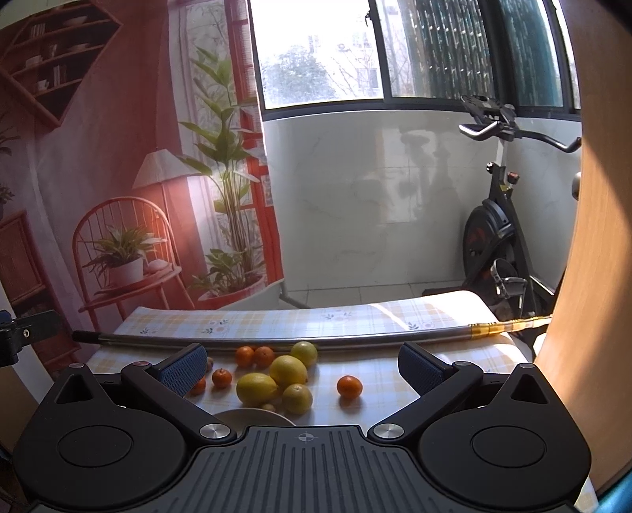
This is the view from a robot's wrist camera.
Locate the table and estimate the distance from the camera (millimetres).
395,315, 618 mm

How far off is the metal rod at pixel 316,343 from whoever took this picture?
537 mm

Which has more distance from the camera: the exercise bike or the surface at 401,315?
The exercise bike

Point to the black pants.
Not visible

Is a white bowl visible?
Yes

